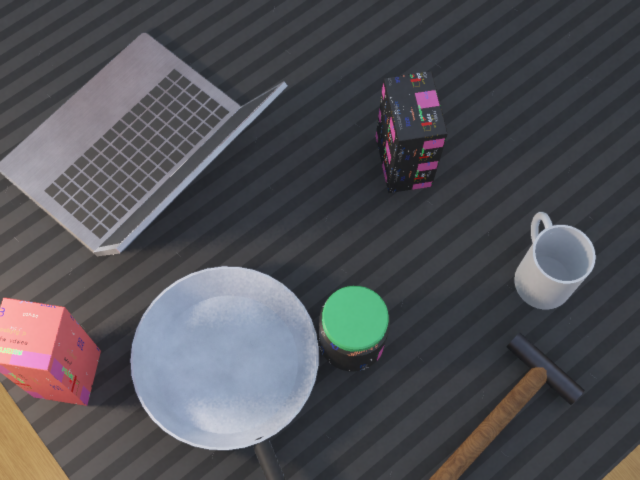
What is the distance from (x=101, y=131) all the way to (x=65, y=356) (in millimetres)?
390

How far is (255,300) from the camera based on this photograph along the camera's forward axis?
48.96 inches

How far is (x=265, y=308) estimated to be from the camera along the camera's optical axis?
4.067 ft

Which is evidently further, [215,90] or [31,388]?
[215,90]

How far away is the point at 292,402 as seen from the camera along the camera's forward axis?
3.856 ft

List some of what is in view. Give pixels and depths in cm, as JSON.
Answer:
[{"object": "pan", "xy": [225, 361], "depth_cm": 121.2}, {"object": "laptop", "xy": [127, 145], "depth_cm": 131.7}]

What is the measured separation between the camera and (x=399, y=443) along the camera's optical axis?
118.0 cm

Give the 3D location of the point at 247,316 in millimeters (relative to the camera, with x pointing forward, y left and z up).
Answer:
(1235, 97, -103)

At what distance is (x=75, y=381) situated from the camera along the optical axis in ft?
3.684

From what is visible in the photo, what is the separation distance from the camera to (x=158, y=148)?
1.317 m

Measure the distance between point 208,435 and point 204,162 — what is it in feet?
1.132

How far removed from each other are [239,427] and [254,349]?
0.342ft

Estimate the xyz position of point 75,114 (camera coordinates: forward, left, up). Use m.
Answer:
(1.335, 0.355, 0.182)

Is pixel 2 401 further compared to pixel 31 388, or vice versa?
pixel 2 401

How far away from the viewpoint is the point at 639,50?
4.599 feet

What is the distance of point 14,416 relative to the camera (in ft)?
6.728

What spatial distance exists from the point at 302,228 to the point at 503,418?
1.226 feet

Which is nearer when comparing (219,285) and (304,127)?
(219,285)
